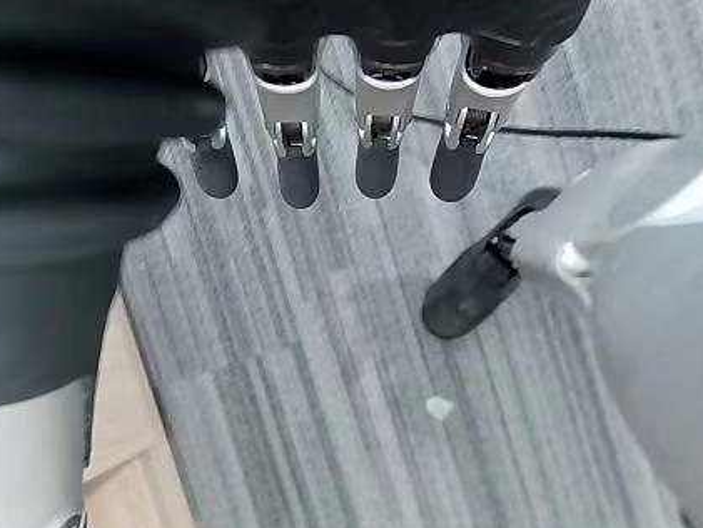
camera range to the surface at (695, 313) ... 227 mm.
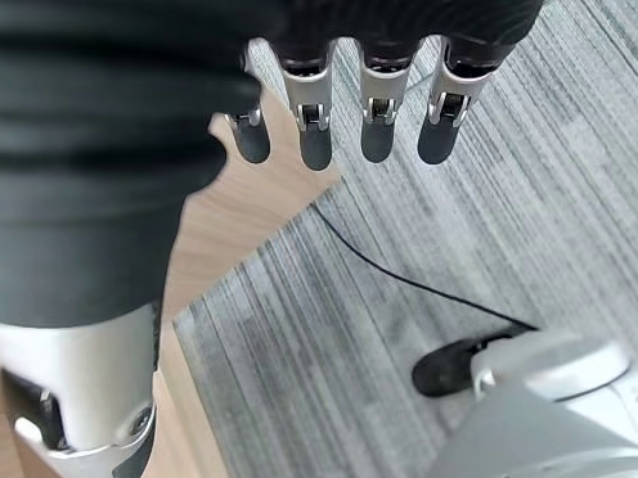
camera range to the surface at (302, 332) ... 680 mm.
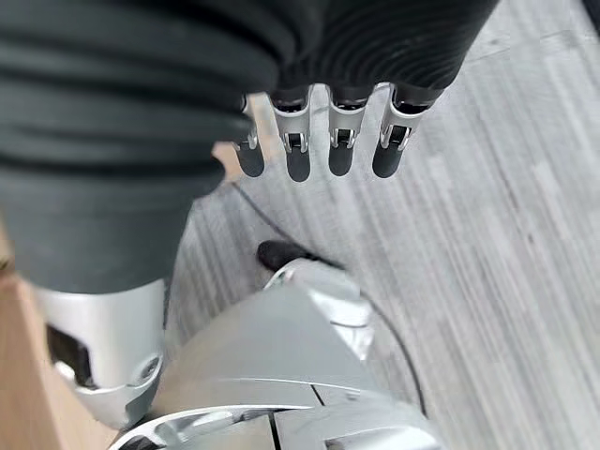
camera range to the surface at (578, 119) ... 634 mm.
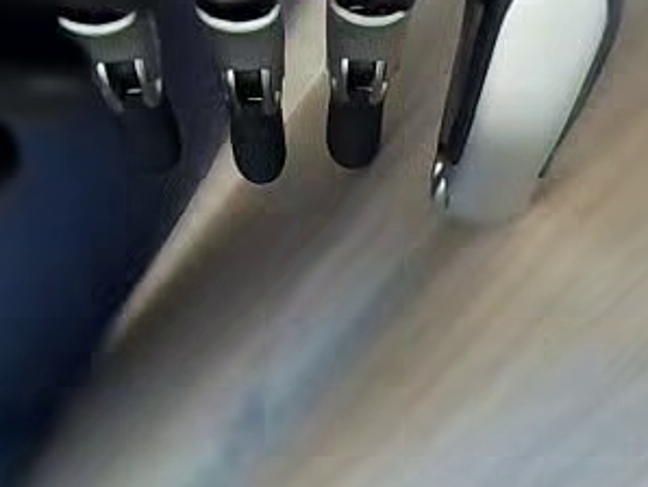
camera range to the surface at (564, 192) ... 132 mm.
